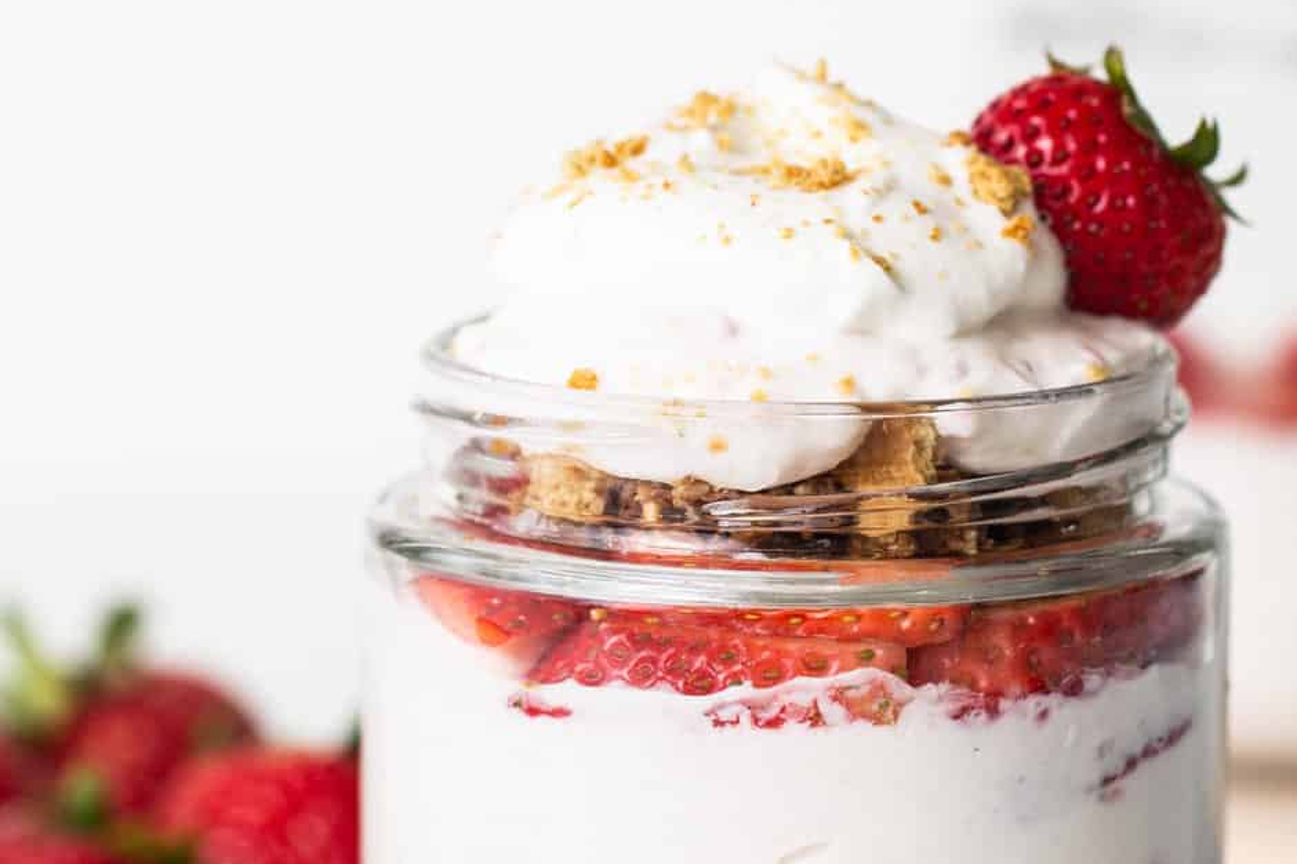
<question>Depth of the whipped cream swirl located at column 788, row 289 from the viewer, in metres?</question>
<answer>0.399 metres</answer>
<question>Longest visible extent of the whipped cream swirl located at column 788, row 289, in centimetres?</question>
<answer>6.0 centimetres</answer>
